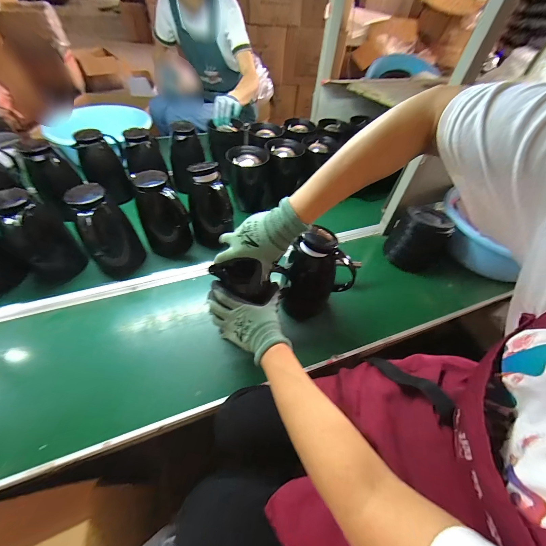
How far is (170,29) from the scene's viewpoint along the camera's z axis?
3.739 feet

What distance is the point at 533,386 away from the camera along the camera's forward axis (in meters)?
0.214

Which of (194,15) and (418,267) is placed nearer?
(418,267)

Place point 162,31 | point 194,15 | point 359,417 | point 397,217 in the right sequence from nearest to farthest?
point 359,417, point 397,217, point 194,15, point 162,31

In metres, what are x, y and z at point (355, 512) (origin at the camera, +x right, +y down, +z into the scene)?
(0.071, 0.205, 0.216)

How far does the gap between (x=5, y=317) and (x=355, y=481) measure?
78.4 cm

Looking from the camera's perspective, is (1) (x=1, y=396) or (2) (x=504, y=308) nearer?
(1) (x=1, y=396)

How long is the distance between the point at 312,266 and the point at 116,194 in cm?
79.1

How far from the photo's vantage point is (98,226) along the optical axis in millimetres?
610

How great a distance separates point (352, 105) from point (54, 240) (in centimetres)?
116.1

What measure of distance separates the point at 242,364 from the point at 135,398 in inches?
8.88

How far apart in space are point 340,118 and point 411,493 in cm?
122.8

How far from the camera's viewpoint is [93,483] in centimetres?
49.1

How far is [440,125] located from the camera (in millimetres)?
289

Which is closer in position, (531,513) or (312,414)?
(531,513)

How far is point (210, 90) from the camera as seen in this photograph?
52.41 inches

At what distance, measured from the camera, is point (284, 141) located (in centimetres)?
87.3

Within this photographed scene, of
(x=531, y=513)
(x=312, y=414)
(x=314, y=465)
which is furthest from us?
(x=312, y=414)

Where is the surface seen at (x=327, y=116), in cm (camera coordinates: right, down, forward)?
(22.7, -65.2, 104.9)

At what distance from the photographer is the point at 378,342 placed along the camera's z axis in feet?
2.012

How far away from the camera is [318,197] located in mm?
346

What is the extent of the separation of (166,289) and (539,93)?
726mm

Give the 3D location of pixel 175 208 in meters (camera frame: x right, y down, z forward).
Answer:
(-0.277, -0.183, 0.721)
